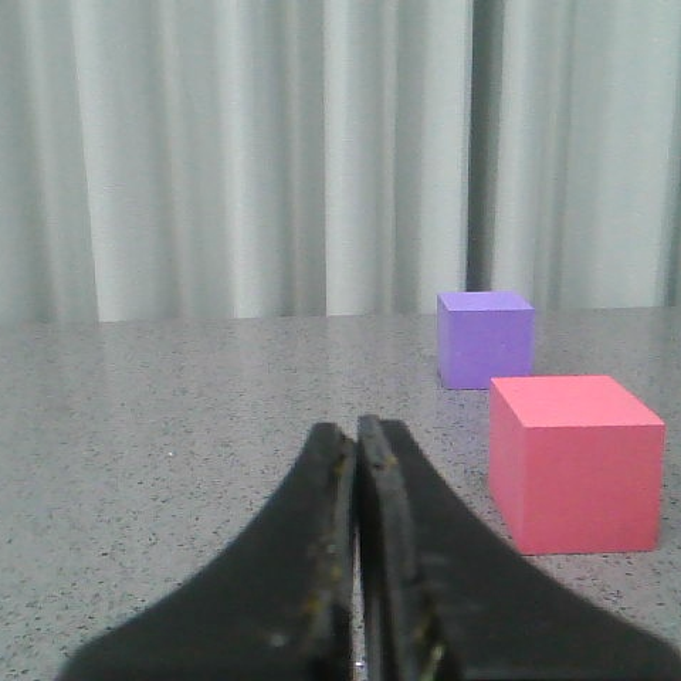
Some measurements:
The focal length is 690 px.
**Question:** Determine whether the pinkish-red block at (576,460) is wider than 6 centimeters.
[a] Yes [b] No
**Answer:** a

**Question:** How wide is the purple block at (484,339), for grasping purposes?
[a] 7 centimeters [b] 3 centimeters
**Answer:** a

